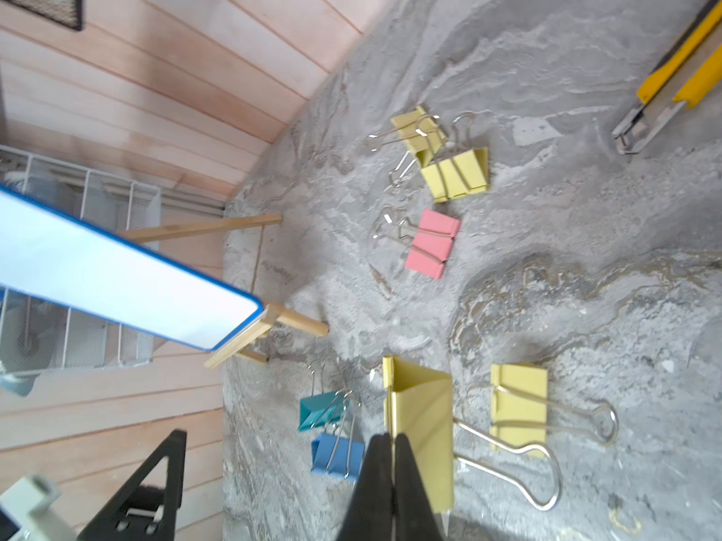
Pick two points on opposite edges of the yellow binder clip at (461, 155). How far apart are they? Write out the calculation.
Actual size: about 5.4 cm
Endpoints: (421, 172), (484, 147)
Apparent size = sqrt((484 - 421)^2 + (172 - 147)^2) = 68 px
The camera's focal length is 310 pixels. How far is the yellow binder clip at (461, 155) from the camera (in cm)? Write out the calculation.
Distance from the camera = focal length * actual size / apparent size = 310 * 5.4 / 68 = 24.6 cm
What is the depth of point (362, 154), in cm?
37.1
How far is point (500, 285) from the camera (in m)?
0.236
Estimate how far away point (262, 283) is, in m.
0.557
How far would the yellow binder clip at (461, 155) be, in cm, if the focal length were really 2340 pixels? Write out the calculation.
Distance from the camera = focal length * actual size / apparent size = 2340 * 5.4 / 68 = 185.8 cm
